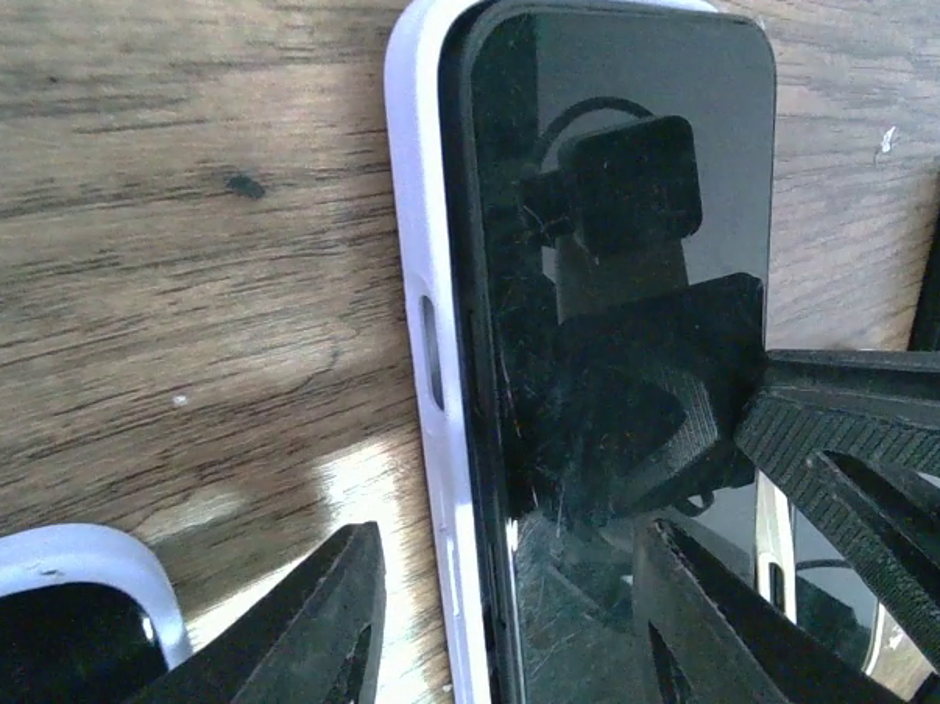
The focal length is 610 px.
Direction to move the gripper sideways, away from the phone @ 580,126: left.
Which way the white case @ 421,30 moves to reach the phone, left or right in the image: right.
